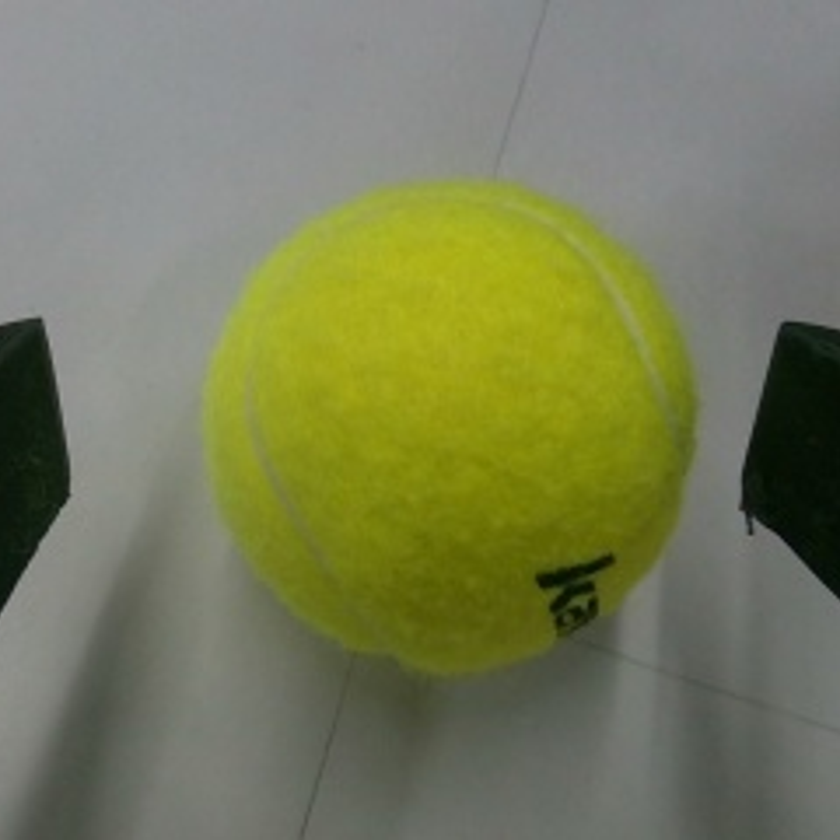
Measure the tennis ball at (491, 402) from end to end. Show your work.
Actual span ≈ 6.0 cm
Edges: (232, 533), (670, 313)
Span in the image = √((670 − 232)² + (533 − 313)²) = 490 px
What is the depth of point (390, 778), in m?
0.12
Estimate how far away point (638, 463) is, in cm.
8.3
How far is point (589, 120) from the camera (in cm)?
20.2
